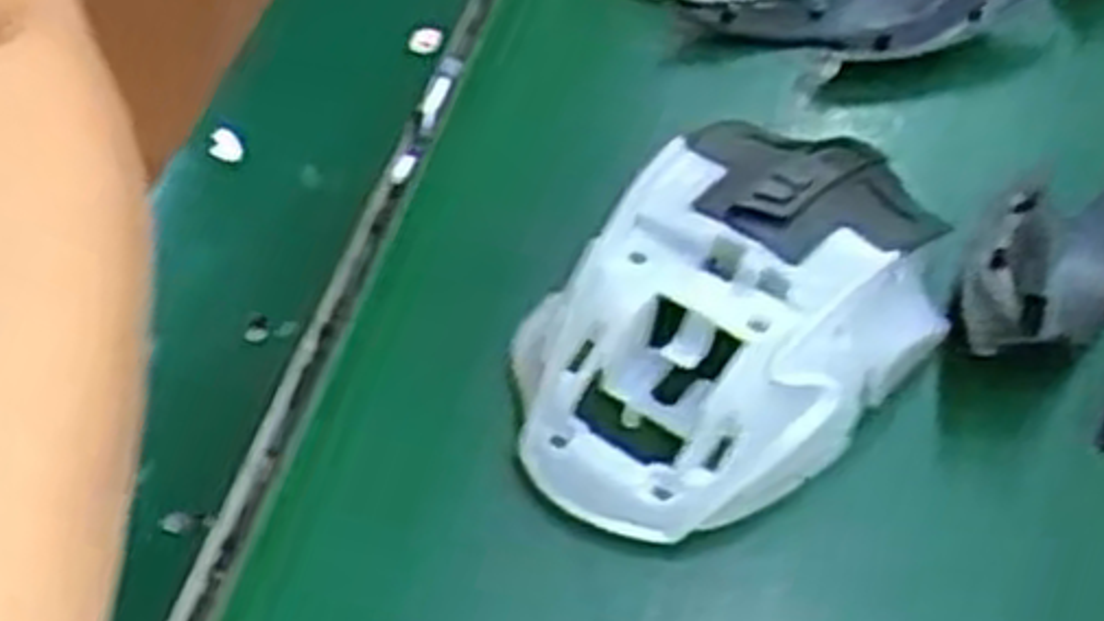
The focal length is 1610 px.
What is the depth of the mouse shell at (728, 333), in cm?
33.2
